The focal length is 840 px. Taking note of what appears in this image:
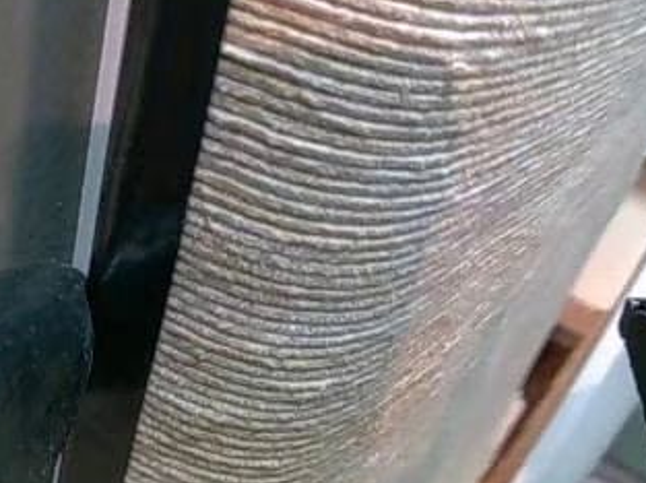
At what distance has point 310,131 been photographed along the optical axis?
0.256 ft

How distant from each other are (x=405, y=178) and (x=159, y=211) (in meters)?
0.025

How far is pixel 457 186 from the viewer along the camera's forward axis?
9.4 cm

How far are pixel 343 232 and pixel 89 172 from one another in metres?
0.030

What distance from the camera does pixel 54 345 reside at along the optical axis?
8.4 cm

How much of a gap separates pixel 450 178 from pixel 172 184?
0.030m

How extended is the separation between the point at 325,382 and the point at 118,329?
0.026 meters

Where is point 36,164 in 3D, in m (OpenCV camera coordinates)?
(-0.034, -0.009, 0.098)

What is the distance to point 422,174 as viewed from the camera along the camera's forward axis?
8.7cm

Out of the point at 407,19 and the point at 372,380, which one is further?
the point at 372,380

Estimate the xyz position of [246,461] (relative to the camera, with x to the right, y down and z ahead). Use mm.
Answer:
(-10, 28, 105)

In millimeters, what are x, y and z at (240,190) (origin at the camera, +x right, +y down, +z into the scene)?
(-8, -5, 82)

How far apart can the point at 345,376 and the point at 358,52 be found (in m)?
0.045

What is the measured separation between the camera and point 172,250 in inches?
3.41

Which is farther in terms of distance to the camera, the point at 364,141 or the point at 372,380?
the point at 372,380

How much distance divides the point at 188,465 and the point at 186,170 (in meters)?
0.041

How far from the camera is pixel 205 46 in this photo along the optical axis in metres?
0.074

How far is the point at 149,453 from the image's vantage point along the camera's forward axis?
10.2cm

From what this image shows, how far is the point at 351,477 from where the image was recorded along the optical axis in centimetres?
13.1

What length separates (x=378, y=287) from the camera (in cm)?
9.6
